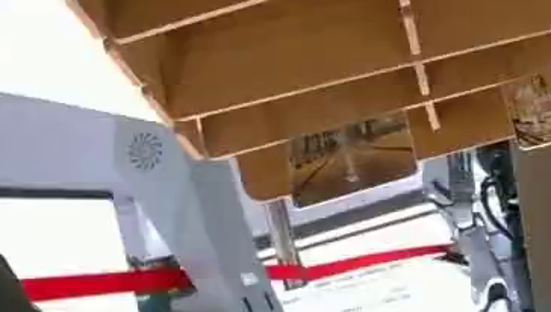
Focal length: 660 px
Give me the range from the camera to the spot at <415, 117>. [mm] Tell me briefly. The camera is 310 mm from the spot at <415, 117>.
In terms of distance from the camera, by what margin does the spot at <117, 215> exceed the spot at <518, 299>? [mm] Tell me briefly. It's 2279 mm farther away.
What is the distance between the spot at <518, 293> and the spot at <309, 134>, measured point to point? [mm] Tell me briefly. roughly 2005 mm
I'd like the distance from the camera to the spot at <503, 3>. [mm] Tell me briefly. It's roughly 259 mm from the lens.
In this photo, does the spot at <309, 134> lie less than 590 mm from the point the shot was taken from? yep
